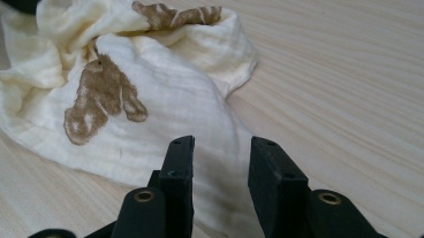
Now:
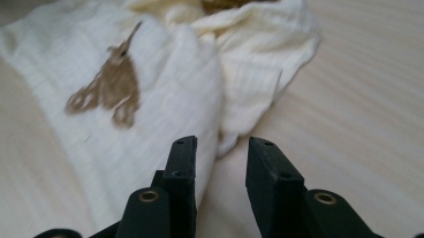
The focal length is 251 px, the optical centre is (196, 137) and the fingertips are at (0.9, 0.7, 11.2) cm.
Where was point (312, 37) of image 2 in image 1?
[247, 61]
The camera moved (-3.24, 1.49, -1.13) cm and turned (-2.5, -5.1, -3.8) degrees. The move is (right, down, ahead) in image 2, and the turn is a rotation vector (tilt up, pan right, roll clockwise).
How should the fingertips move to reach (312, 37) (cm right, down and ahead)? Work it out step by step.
Same point in image 1: (247, 61)
Lens distortion: small
Corrected for the turn = (247, 61) rotated by (2.5, 5.1, 3.8) degrees = (277, 51)
Disparity in x = 277 − 312 = -35 px
Pixels from centre = 277 − 196 = 81 px
Depth = (focal length × move right − pixels from centre × move ahead) / disparity = (251 × (-3.24) − 81 × (-1.13)) / (-35) = (-813.24 − (-91.53)) / (-35) = -721.71 / (-35) = 20.6 cm
Right of the camera = (x − centre x) × depth / focal length = (312 − 196) × 20.6 / 251 = 9.5 cm
Down from the camera = (y − centre y) × depth / focal length = (37 − 137) × 20.6 / 251 = -8.2 cm
Offset = (right, down, depth) − fingertips = (9.5, -8.2, 20.6) − (0.9, 0.7, 11.2) = (8.6, -8.9, 9.4) cm
Would the fingertips close on that exact spot? no
